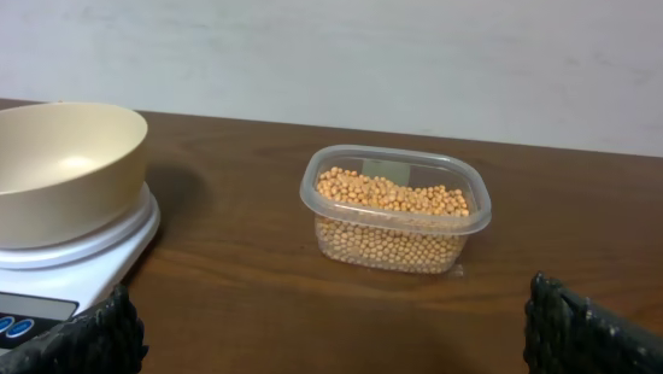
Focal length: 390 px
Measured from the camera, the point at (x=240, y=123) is 61 centimetres away.
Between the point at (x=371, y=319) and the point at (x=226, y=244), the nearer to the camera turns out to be the point at (x=371, y=319).
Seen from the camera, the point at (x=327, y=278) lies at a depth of 34 centimetres.
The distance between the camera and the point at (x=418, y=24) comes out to 53 centimetres.
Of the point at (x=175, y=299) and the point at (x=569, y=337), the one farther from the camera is the point at (x=175, y=299).
